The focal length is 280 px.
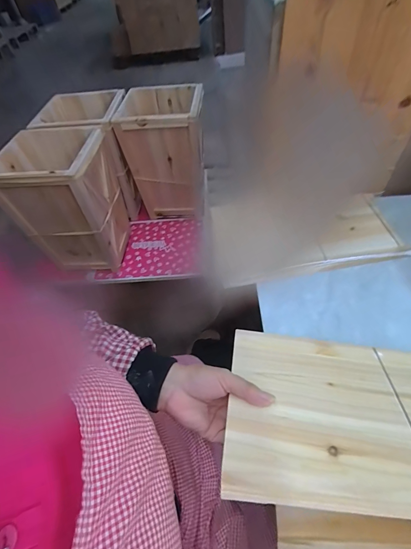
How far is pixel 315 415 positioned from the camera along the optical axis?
0.322 metres

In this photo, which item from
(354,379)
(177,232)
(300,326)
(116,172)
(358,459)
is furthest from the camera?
(177,232)

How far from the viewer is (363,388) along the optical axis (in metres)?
0.351

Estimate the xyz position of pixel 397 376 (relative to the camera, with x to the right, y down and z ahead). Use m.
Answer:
(0.250, 0.133, 0.364)

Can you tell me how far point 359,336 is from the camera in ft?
1.495

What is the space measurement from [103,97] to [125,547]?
1138 millimetres

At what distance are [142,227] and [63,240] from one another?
0.312 m

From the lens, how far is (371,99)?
520 millimetres

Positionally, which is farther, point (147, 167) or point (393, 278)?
point (147, 167)

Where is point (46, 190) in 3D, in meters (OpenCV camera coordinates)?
(-0.381, -0.202, 0.668)

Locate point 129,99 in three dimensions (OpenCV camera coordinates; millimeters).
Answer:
(-243, -559, 894)

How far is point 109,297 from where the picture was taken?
1219 millimetres

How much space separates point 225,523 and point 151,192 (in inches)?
35.72

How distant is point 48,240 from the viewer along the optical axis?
0.837 metres

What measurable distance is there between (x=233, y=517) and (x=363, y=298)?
15.80 inches

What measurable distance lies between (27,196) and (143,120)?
36.8cm

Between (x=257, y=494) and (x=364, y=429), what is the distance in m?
0.137

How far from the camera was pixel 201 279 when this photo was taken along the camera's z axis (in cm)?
118.2

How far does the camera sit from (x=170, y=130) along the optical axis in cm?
79.0

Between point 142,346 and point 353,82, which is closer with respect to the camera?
point 142,346

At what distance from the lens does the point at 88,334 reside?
1.176ft

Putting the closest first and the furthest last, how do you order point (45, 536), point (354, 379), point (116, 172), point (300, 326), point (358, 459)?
point (45, 536), point (358, 459), point (354, 379), point (300, 326), point (116, 172)

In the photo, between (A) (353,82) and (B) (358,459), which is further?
(A) (353,82)
